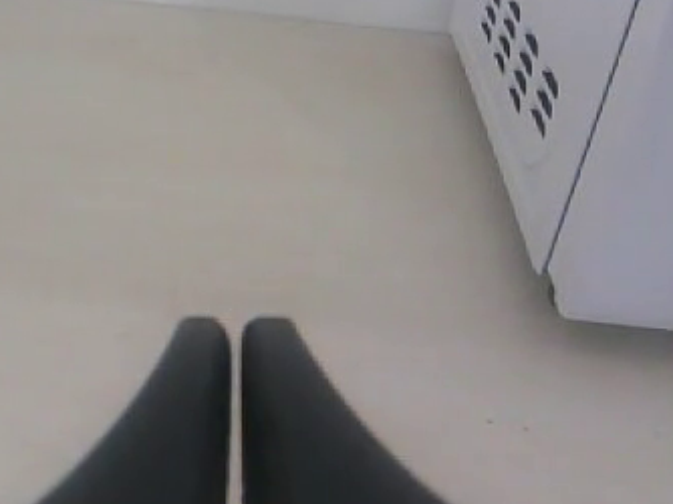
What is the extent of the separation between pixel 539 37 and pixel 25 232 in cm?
25.8

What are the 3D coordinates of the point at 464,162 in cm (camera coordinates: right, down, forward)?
(7.0, -5.0, 55.3)

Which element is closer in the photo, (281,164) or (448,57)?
(281,164)

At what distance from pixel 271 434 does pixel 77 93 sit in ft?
1.62

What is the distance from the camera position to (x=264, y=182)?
19.89 inches

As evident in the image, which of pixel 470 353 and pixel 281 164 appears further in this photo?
pixel 281 164

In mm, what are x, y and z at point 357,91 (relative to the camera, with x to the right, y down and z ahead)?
(13, -97, 599)

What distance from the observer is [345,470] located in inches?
3.18

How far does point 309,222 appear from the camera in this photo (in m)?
0.48

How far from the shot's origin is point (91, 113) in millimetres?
532

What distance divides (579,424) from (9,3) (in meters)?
0.44

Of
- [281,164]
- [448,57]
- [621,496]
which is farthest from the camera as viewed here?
[448,57]

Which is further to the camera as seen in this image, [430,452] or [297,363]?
[430,452]

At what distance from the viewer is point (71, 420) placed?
0.36 m

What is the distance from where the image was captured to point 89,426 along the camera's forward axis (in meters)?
0.36

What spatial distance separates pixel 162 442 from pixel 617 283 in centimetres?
35.9

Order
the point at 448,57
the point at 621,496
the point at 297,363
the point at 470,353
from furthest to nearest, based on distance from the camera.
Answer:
the point at 448,57
the point at 470,353
the point at 621,496
the point at 297,363

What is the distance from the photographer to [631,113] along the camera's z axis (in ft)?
1.22

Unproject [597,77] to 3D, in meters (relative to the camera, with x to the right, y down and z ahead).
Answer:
(0.104, -0.070, 0.405)

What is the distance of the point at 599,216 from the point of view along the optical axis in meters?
0.40

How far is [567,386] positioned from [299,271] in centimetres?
12.2

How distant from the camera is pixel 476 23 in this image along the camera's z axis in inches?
23.34

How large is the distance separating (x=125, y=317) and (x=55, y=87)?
19.9cm
